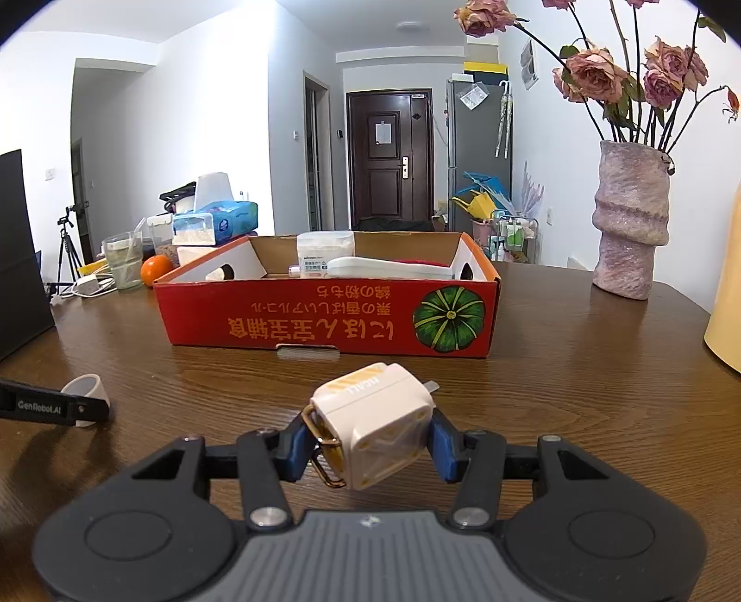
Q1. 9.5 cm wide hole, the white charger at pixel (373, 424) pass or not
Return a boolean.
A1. true

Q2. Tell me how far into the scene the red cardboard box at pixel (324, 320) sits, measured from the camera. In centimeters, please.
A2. 29.0 cm

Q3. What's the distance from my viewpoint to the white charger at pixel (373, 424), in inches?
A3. 4.4 in

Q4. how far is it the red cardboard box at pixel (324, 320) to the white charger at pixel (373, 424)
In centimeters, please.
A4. 18.9 cm

